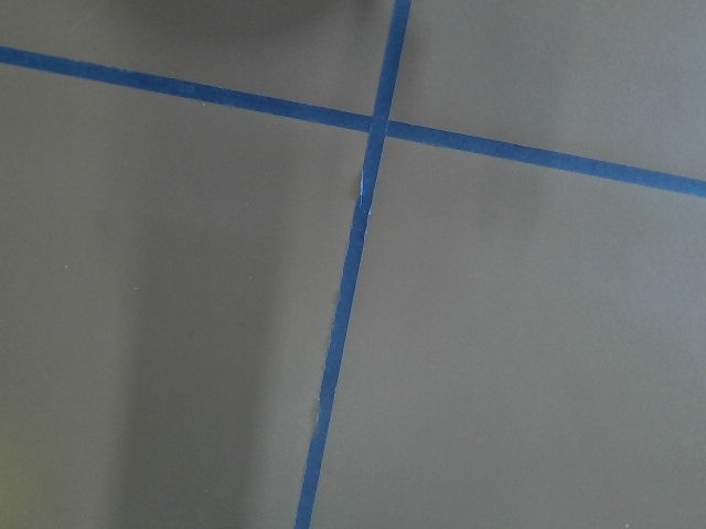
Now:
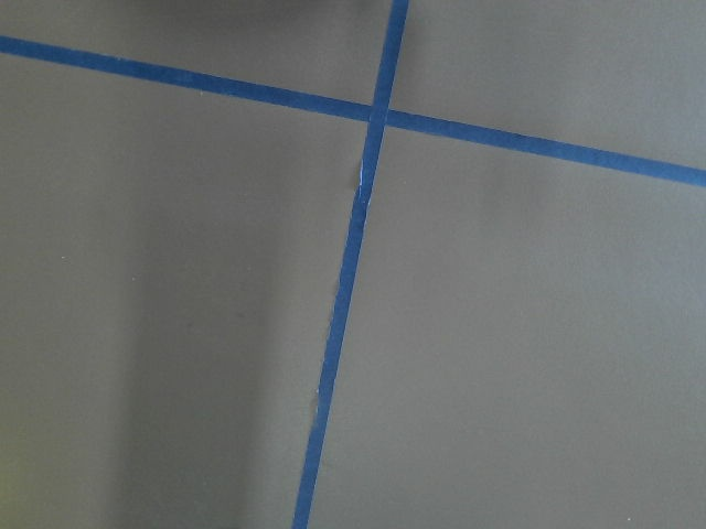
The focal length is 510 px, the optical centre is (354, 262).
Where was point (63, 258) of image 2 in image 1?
[65, 267]
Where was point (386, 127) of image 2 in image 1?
[386, 137]
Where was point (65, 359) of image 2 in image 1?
[67, 368]
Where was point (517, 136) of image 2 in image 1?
[516, 146]
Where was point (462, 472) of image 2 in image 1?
[462, 479]
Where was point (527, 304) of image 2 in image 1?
[526, 313]
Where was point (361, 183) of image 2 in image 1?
[361, 193]
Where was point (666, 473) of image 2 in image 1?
[664, 480]
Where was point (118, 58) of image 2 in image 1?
[121, 70]
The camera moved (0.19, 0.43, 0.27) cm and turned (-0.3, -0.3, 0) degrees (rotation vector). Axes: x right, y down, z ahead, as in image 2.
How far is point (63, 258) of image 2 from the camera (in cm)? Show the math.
Same point in image 1: (65, 267)
Lens distortion: small
With the camera's turn undone = (65, 267) rotated by (0.3, 0.3, 0) degrees = (69, 264)
Parallax in x = 69 - 63 = 6 px, too small to triangulate
Depth ~ 31.8 cm
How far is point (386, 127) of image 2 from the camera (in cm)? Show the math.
Same point in image 1: (386, 137)
Lens distortion: small
With the camera's turn undone = (386, 137) rotated by (0.3, 0.3, 0) degrees = (389, 134)
Parallax in y = 134 - 127 = 7 px, too small to triangulate
Depth ~ 31.1 cm
